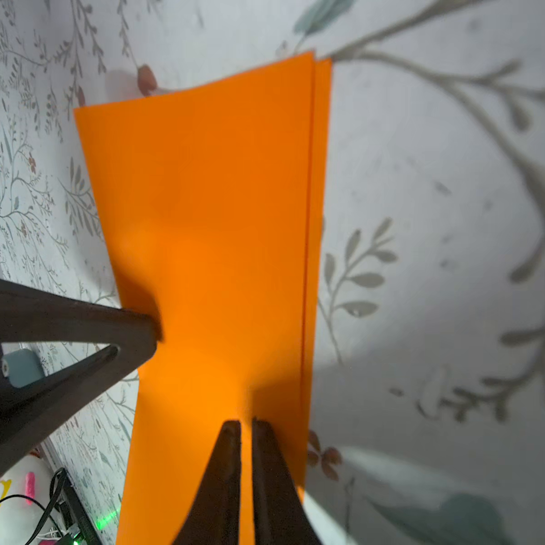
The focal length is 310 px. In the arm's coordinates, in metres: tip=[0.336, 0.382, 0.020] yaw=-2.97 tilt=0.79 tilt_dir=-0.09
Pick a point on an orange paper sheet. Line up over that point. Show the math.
Orange paper sheet: pixel (206, 161)
Where the gripper would land: (257, 428)
Error right in the picture ~ -0.017 m
Error up in the picture ~ 0.077 m
Picture right, in the arm's axes = (cos(yaw), sin(yaw)) = (cos(-2.97), sin(-2.97)) = (-0.985, -0.171)
Picture up, in the arm's axes = (-sin(yaw), cos(yaw)) = (0.171, -0.985)
Move = error right * picture right + error up * picture up = -0.017 * (-0.985, -0.171) + 0.077 * (0.171, -0.985) = (0.030, -0.073) m
New position = tip + move = (0.336, 0.382) + (0.030, -0.073) = (0.366, 0.309) m
Length of the move = sqrt(0.030**2 + (-0.073)**2) = 0.079 m
Already lined up (within 0.02 m)? 0.079 >= 0.02, so no
